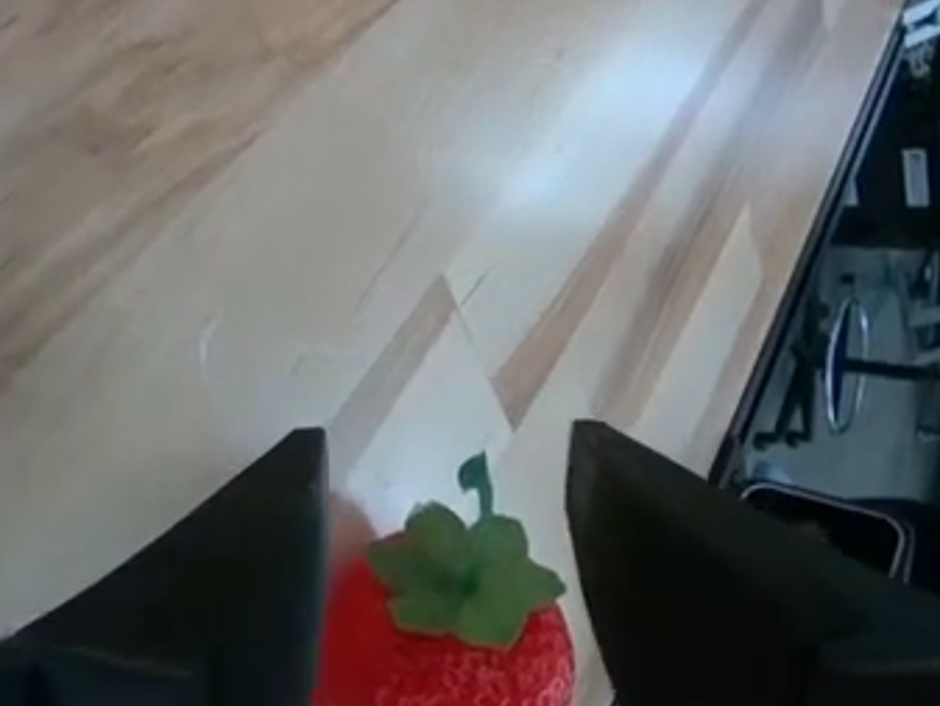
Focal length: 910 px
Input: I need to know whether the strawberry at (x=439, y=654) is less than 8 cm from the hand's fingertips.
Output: Yes
